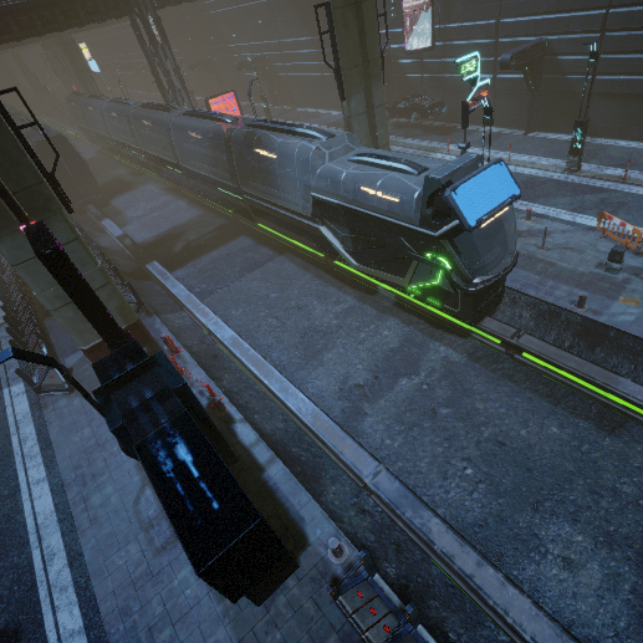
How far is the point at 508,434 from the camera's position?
1110 centimetres

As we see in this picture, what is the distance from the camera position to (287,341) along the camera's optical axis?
1632cm

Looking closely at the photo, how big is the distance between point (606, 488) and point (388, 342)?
311 inches

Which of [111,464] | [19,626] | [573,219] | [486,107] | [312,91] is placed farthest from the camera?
[312,91]

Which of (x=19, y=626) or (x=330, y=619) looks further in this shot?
(x=19, y=626)

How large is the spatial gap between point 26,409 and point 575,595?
17.6 meters

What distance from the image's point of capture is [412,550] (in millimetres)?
9380

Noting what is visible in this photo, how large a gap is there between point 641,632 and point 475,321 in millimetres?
8562

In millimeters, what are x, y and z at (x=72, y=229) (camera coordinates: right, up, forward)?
(-7899, 2932, 13287)

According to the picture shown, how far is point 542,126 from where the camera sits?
2427 centimetres

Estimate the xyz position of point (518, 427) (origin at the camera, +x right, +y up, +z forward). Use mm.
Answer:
(5740, -3078, 11196)

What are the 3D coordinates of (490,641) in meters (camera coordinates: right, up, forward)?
(3.43, -6.45, 7.74)

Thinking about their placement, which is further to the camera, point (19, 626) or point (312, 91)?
point (312, 91)

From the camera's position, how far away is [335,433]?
457 inches

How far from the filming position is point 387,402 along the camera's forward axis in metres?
12.9

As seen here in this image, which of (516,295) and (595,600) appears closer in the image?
(595,600)

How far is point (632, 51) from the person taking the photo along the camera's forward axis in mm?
18979

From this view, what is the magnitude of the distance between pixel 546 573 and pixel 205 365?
12.3 meters

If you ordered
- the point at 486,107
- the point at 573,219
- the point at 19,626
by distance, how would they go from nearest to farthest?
the point at 19,626
the point at 486,107
the point at 573,219

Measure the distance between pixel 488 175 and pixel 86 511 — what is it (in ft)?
47.8

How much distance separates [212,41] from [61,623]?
5788 centimetres

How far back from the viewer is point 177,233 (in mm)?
26980

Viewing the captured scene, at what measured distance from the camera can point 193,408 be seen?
9.54 m
